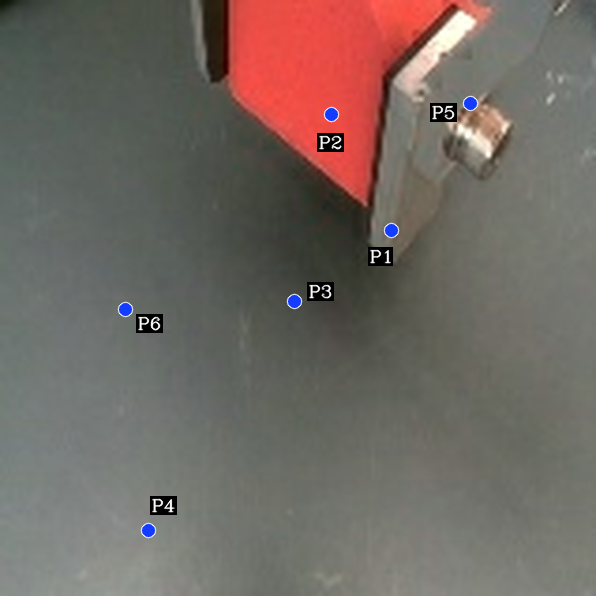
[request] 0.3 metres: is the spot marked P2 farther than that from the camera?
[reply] No.
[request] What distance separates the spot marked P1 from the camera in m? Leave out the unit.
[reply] 0.126
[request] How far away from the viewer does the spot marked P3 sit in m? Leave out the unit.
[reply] 0.165
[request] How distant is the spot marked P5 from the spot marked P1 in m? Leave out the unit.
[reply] 0.028
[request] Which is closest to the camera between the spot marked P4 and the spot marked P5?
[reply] spot marked P5
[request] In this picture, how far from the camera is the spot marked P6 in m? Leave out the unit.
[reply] 0.160
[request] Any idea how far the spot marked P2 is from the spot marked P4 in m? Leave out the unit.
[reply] 0.085
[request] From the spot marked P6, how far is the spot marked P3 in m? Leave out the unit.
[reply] 0.047
